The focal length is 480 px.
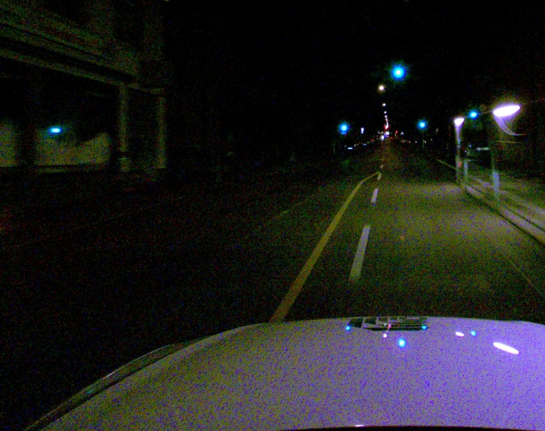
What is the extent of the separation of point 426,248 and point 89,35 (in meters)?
11.4

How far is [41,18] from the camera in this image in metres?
12.1

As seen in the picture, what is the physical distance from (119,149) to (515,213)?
464 inches

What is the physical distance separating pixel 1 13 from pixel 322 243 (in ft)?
28.1

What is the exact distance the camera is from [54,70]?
42.4ft

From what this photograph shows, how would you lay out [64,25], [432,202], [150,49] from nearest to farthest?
1. [432,202]
2. [64,25]
3. [150,49]

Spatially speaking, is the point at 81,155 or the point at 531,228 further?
the point at 81,155

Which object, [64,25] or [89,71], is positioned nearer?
[64,25]

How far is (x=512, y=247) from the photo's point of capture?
615cm

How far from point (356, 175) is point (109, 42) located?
9956 millimetres

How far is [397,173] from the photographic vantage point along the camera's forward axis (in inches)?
764

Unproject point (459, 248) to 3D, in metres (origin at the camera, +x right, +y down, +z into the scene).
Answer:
(2.54, 0.48, 6.26)

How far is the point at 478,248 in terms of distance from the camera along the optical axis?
6209mm

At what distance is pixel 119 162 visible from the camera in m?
15.8

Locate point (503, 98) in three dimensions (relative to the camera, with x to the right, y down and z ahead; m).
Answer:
(13.49, -6.45, 25.39)

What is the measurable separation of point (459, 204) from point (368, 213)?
2.25 meters

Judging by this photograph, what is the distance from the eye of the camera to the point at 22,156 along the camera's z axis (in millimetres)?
12294

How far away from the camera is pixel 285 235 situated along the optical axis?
812 centimetres

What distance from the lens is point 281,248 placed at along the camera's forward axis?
7.17 metres

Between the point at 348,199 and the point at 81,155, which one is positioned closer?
the point at 348,199

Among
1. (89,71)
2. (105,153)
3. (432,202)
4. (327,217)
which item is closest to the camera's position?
(327,217)

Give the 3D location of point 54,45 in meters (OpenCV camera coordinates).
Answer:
(-5.14, -4.16, 12.83)

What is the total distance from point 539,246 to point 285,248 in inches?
139
